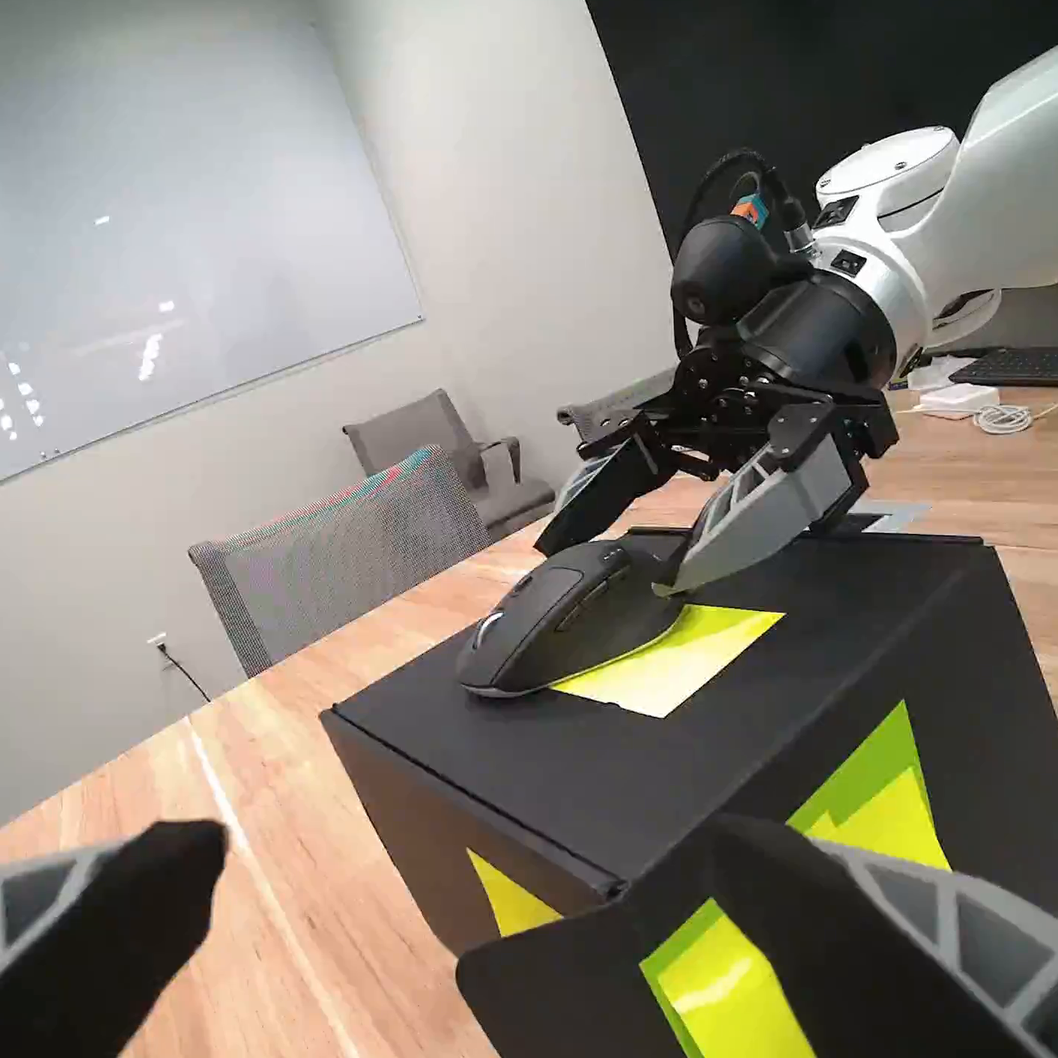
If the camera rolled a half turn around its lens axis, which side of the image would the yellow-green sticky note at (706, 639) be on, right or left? Left
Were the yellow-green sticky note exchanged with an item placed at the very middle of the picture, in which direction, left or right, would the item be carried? Right
